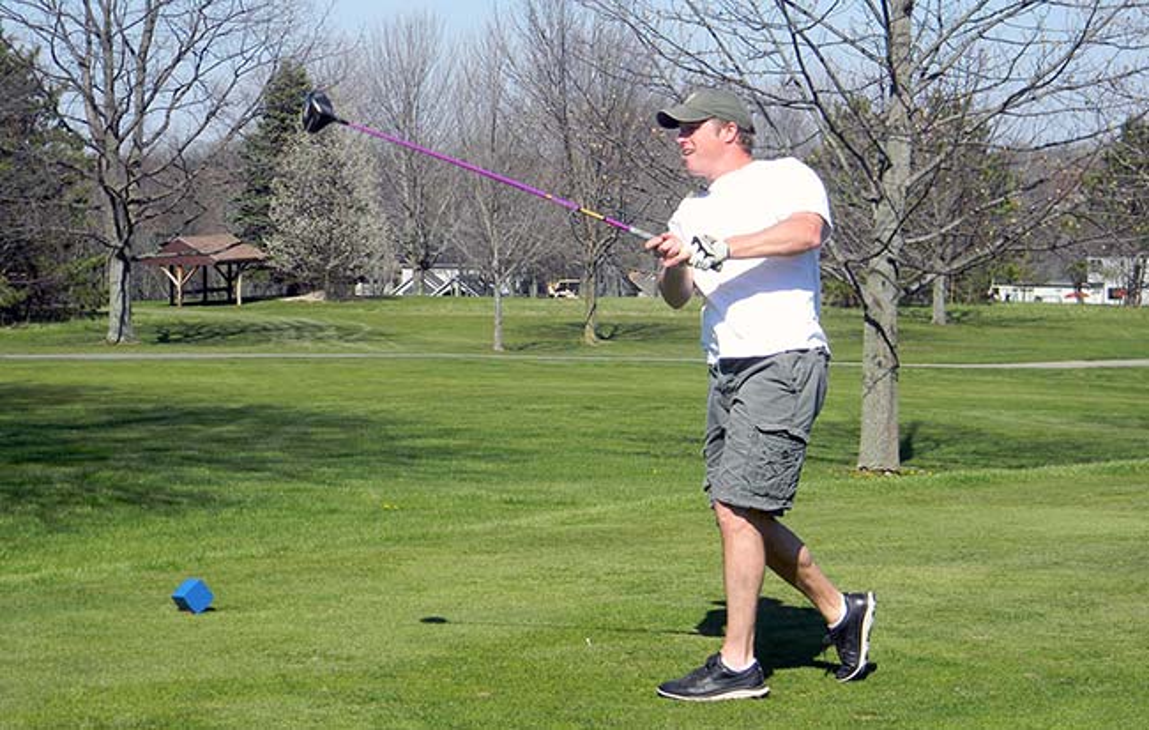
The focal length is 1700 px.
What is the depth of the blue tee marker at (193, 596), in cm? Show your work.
Edge pixels: (171, 596), (214, 596)
Real size parallel to the image plane ≈ 20.8 cm
Apparent size = 214 − 171 = 43 px
Distance from the camera = focal length × real size / apparent size = 1700 × 20.8 / 43 = 822.3 cm
